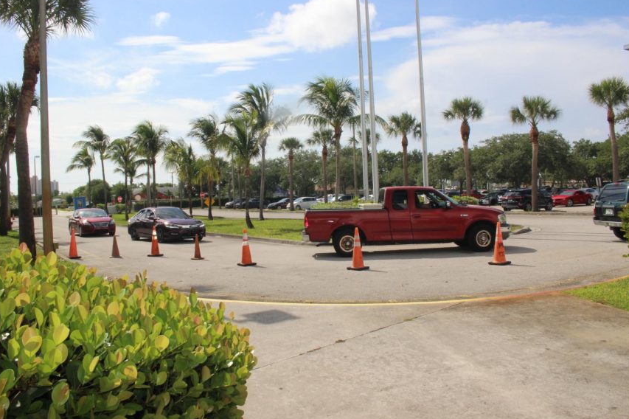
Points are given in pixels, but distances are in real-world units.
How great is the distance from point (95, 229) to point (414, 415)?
989 inches

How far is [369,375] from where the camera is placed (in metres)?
5.13

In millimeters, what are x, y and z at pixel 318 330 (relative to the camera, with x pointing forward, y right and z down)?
(6811, 46, 1539)

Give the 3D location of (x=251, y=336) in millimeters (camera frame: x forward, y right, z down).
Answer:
(6585, -770, 1562)

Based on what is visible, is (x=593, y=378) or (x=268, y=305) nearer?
(x=593, y=378)

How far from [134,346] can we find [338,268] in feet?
34.5

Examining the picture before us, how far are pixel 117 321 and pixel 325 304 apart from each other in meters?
6.30

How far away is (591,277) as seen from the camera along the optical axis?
1026 centimetres

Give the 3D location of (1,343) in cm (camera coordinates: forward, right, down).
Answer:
(214, -126, 54)

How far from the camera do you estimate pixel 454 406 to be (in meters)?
4.41

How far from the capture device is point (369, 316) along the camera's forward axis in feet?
24.5

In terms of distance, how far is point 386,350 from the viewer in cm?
590

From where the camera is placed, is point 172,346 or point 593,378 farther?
point 593,378

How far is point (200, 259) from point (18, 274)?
1235 centimetres

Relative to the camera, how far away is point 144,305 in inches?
103

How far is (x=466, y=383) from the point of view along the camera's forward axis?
16.0ft

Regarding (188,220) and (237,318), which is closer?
(237,318)

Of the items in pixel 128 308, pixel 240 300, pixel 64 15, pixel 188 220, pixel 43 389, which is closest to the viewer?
pixel 43 389

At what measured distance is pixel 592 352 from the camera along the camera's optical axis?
5.66m

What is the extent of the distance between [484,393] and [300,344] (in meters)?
2.25

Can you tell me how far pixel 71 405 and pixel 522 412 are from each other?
11.5ft

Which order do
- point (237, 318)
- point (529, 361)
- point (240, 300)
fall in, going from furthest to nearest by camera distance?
point (240, 300) → point (237, 318) → point (529, 361)

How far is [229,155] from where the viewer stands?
30.1m
